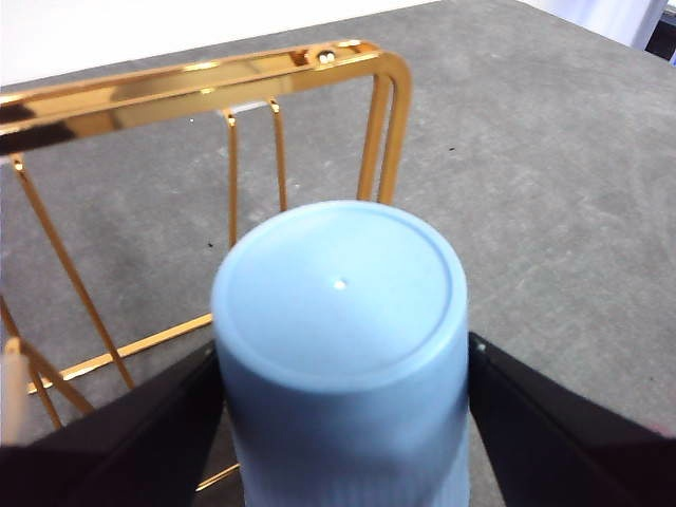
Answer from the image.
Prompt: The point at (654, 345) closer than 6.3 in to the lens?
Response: Nope

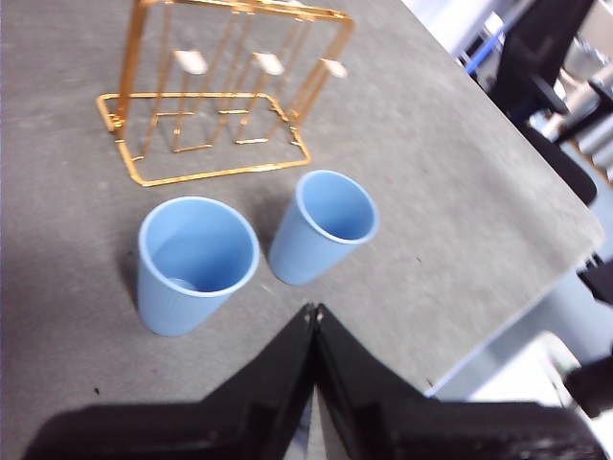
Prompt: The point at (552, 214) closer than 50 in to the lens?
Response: Yep

